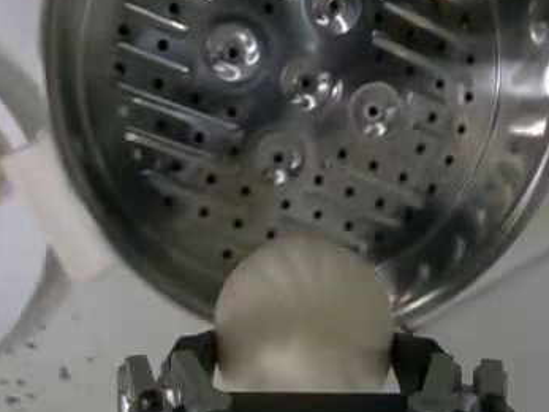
Operator: Camera distance of the pale bun at x=302, y=316?
Robot: 22.8 cm.
Operator: which of the point at x=371, y=238 and the point at x=138, y=317 does the camera see from farther away
Robot: The point at x=138, y=317.
Operator: Find the depth of the point at x=337, y=73.
Robot: 34.5 cm.
Operator: the point at x=405, y=78 vs the point at x=527, y=379, which is further away
Robot: The point at x=527, y=379.
Operator: Give me the depth of the point at x=166, y=183.
Robot: 34.3 cm.
Operator: From this vantage point, how far off is the point at x=223, y=8?
Robot: 32.5 cm.
